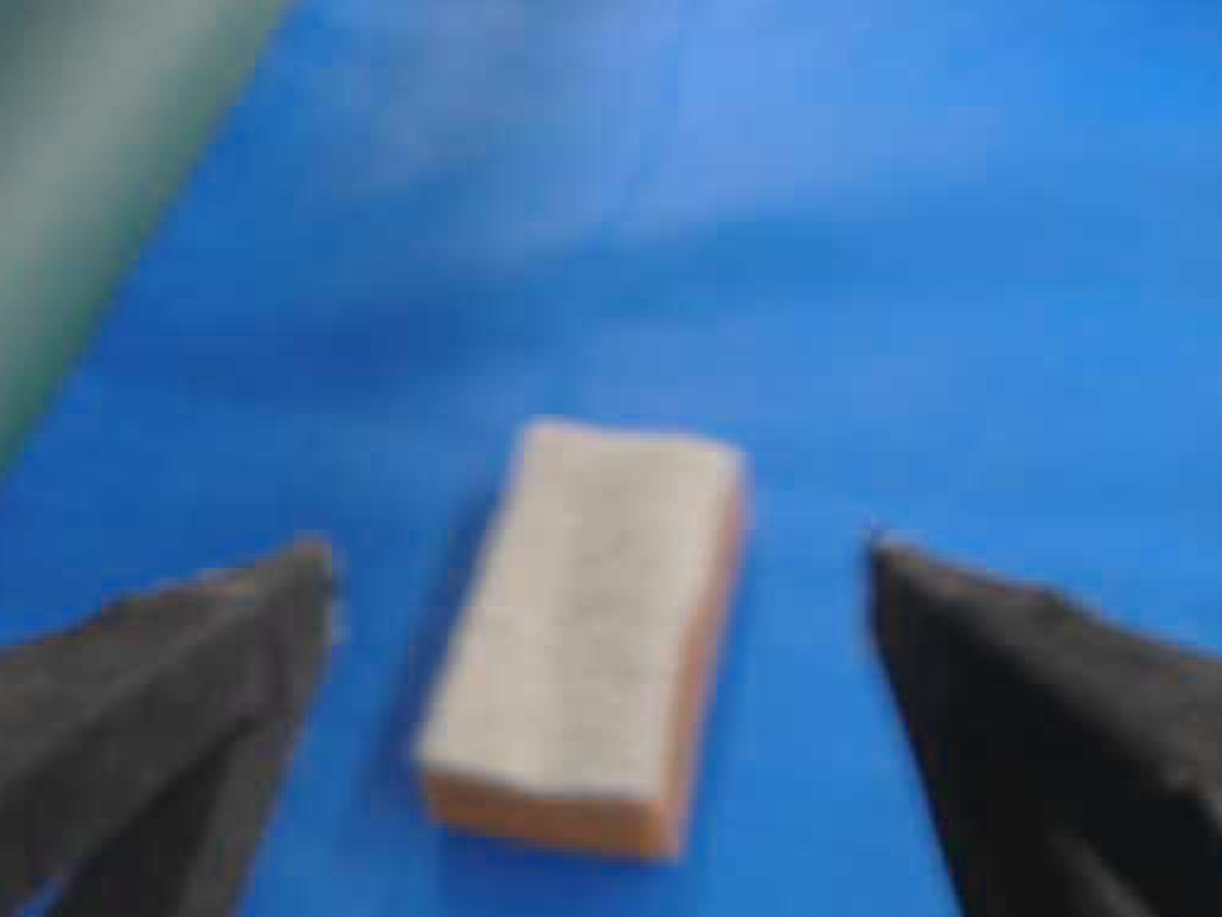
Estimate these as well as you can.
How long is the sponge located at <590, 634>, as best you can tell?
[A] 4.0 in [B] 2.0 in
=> [A]
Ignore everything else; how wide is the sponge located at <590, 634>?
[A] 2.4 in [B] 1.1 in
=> [A]
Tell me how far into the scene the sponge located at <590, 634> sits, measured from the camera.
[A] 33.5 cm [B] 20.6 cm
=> [A]
